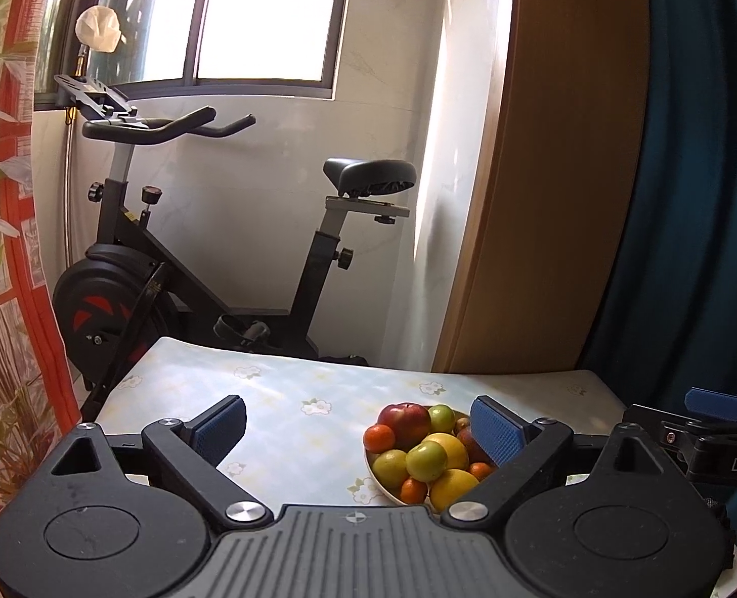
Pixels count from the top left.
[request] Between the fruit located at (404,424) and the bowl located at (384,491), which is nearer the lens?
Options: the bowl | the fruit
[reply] the bowl
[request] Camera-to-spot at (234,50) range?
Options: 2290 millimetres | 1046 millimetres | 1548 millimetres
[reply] 1046 millimetres
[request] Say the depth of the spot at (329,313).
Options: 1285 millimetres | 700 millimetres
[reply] 1285 millimetres
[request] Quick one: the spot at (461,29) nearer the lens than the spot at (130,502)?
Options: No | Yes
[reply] No
